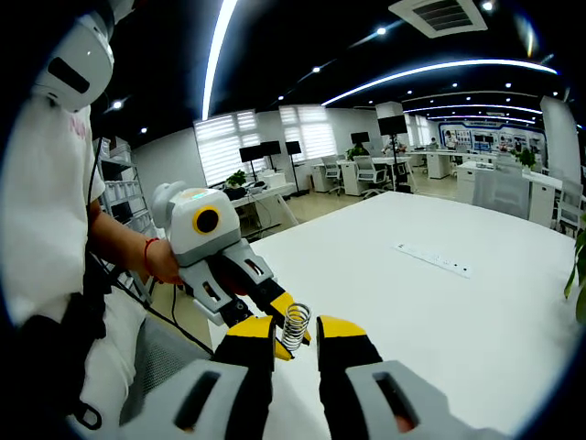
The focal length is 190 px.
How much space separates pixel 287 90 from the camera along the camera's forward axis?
3733mm

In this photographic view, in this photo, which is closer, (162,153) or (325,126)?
(162,153)

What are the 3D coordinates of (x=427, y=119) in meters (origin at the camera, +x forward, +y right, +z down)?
(5.481, 5.176, -4.270)

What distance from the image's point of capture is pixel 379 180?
3481mm

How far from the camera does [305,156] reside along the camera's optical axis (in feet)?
16.875

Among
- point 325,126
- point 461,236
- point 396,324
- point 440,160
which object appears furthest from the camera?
point 325,126

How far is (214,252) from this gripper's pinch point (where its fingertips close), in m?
0.116

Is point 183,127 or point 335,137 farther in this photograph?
point 335,137

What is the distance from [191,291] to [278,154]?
200.63 inches

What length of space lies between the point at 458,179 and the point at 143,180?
6088mm

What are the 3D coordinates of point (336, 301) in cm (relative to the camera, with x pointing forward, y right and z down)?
(41.8, 9.2, 17.1)

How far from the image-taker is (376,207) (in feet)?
3.127

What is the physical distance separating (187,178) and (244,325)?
15.793 feet

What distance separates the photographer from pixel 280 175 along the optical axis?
2529 millimetres

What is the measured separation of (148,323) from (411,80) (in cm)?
575.4

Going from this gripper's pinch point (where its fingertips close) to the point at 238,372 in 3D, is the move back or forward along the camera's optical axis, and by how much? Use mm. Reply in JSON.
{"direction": "back", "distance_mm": 74}

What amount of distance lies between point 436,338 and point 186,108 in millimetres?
4804

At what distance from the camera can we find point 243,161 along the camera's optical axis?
167.21 inches

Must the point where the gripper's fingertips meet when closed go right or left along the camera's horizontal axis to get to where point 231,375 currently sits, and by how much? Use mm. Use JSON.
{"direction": "left", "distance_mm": 26}

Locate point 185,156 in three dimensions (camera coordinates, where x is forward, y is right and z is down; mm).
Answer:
(3828, -2658, -1688)

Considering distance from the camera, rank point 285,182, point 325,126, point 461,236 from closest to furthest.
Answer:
point 461,236, point 285,182, point 325,126

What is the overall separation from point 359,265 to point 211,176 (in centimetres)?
454.1

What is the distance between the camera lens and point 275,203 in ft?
10.588

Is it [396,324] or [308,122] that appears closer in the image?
[396,324]

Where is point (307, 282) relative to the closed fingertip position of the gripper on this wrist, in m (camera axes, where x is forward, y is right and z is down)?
(0.384, 0.024, 0.090)

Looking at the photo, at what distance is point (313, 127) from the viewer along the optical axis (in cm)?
505.2

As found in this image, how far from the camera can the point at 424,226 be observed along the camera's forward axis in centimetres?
63.8
